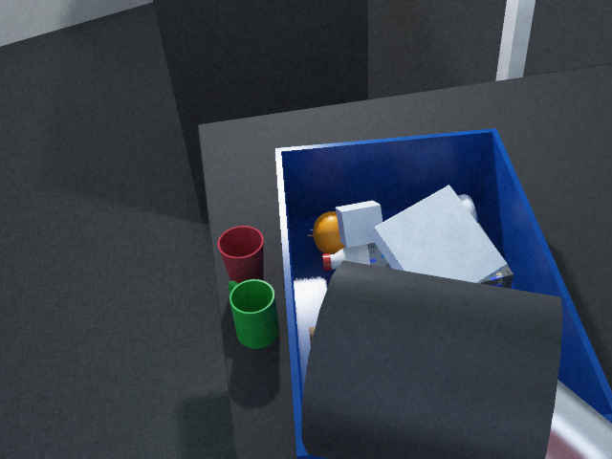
(1) Does the gap between the lens and the cup located at (240,247) exceed 2 ft?
Solution: yes
(2) How much distance separates the camera from the box located at (438,240) in feet?
Solution: 3.7 ft.
(3) The block located at (358,222) from the cup located at (240,247), distance in feet?
Solution: Approximately 0.7 ft.
(4) So how far is the mug located at (258,322) from the box located at (438,240) in feet?
Solution: ~1.0 ft
(5) Let me know whether the mug located at (258,322) is farther from the camera than 7.9 ft.
Solution: no
